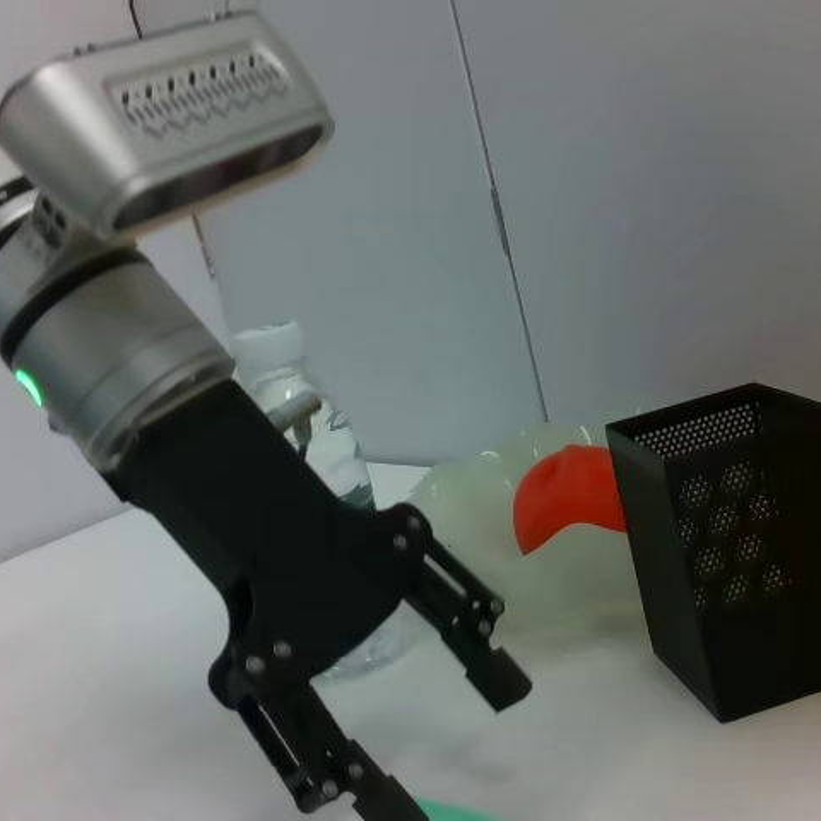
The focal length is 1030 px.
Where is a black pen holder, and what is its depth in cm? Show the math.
Pixel: (748, 548)
Endpoints: (716, 394), (783, 704)
Size in the image = sqrt((783 - 716)^2 + (704 - 394)^2) = 317 px
Actual size ≈ 13.0 cm
Depth = focal length * actual size / size in the image = 1030 * 13.0 / 317 = 42.2 cm
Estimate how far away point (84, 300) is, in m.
0.32
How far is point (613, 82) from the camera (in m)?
0.62
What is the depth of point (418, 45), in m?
0.73
